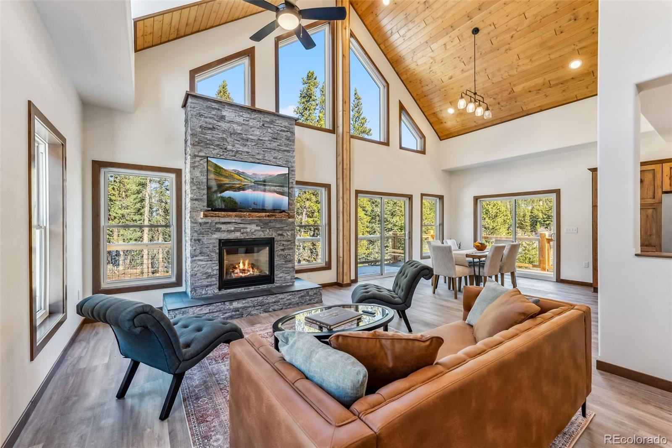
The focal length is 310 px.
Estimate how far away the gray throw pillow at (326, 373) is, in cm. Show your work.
Endpoints: (276, 331), (362, 397)
True size: about 39.8 cm
Apparent size = sqrt((362 - 276)^2 + (397 - 331)^2) = 108 px
Depth = focal length * true size / apparent size = 310 * 39.8 / 108 = 114.2 cm
